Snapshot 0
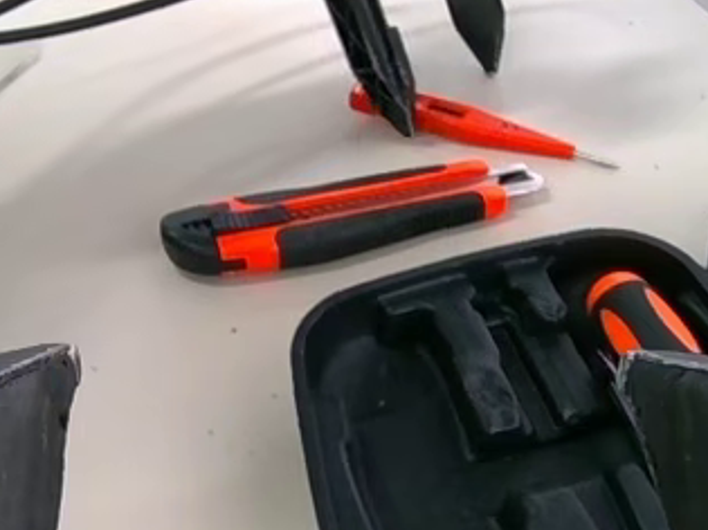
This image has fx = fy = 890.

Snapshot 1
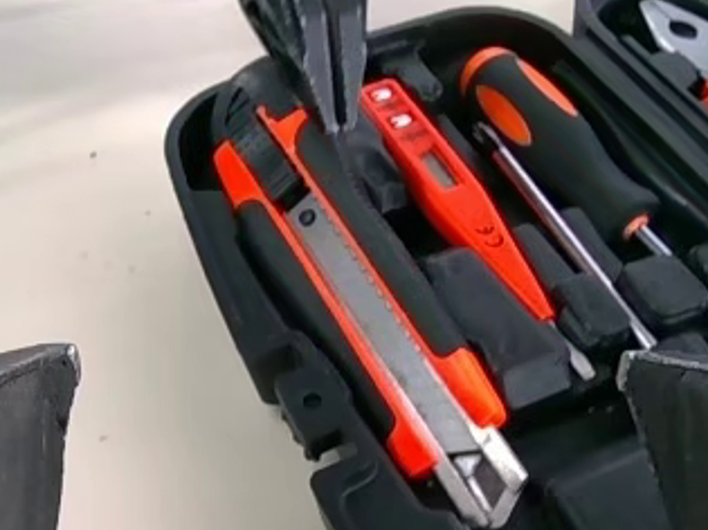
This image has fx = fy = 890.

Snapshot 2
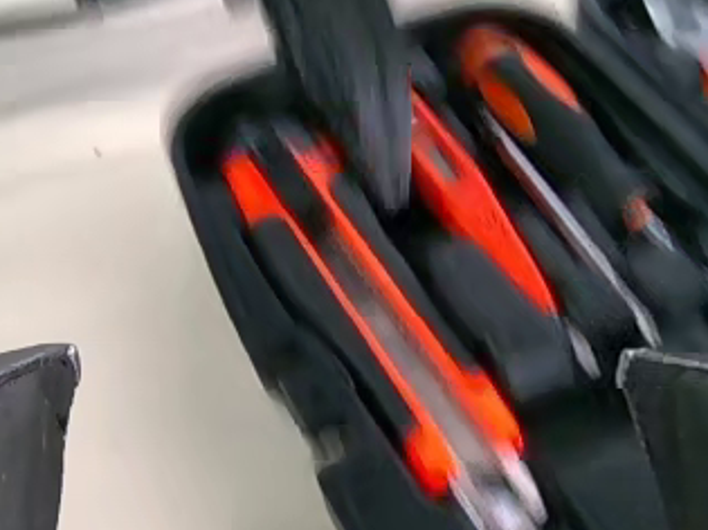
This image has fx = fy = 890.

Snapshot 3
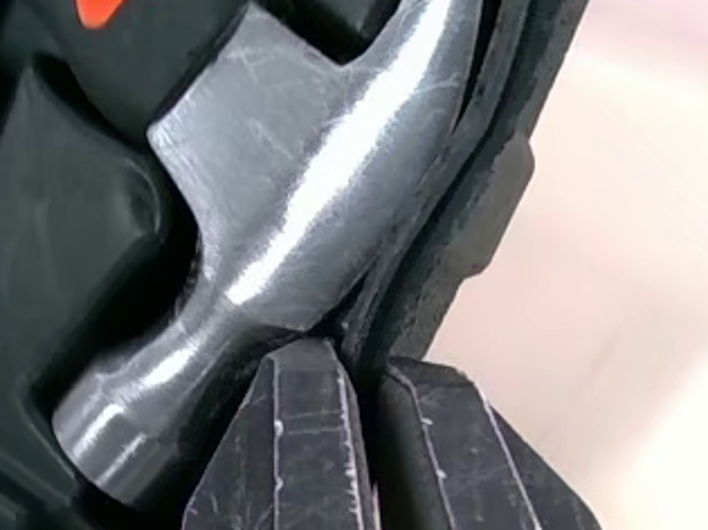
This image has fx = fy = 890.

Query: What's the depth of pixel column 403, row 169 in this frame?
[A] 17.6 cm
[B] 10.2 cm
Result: B
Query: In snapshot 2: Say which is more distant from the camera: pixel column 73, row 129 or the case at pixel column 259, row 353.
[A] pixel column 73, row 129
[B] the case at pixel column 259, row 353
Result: A
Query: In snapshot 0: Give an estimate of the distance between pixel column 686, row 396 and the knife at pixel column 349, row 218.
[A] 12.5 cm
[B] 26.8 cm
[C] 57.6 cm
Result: B
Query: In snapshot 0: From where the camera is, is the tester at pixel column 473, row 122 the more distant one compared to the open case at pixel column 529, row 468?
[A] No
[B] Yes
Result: B
